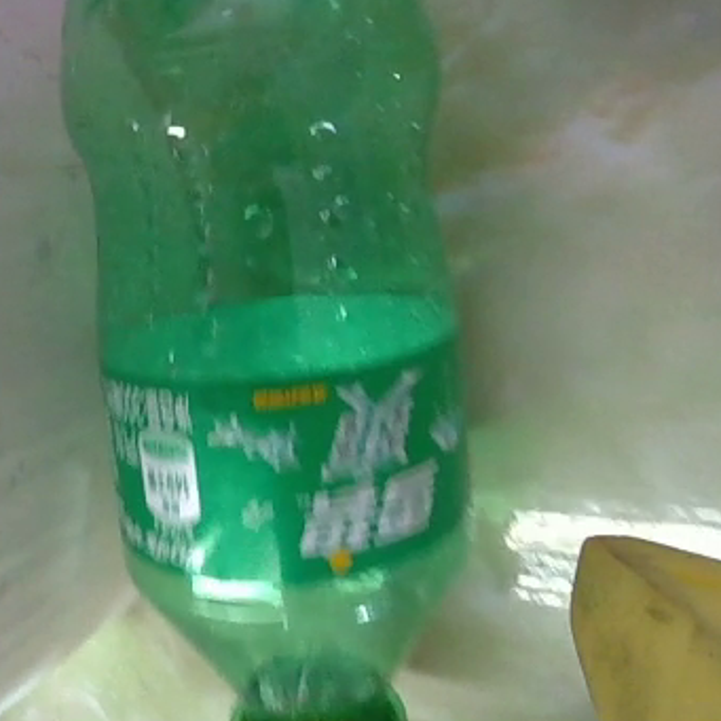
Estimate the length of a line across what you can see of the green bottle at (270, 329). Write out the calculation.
Real size: about 5.6 cm
Edges: (99, 342), (454, 316)
Size in the image = sqrt((454 - 99)^2 + (342 - 316)^2) = 356 px
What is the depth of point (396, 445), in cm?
11.9
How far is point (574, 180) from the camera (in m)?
0.139
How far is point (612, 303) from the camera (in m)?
0.139
